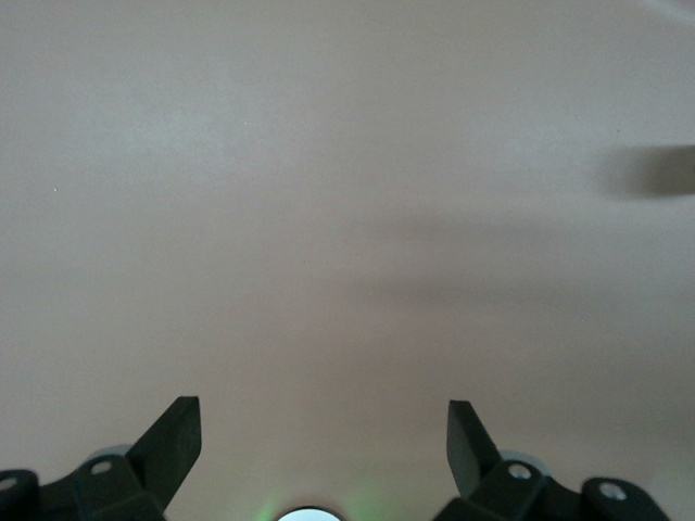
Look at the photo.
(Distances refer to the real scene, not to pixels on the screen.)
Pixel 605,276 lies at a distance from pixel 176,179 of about 0.679 meters.
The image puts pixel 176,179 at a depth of 0.603 meters.
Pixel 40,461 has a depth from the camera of 0.683 meters.
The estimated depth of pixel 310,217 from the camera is 0.626 meters.
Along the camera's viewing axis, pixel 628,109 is 0.619 meters out.
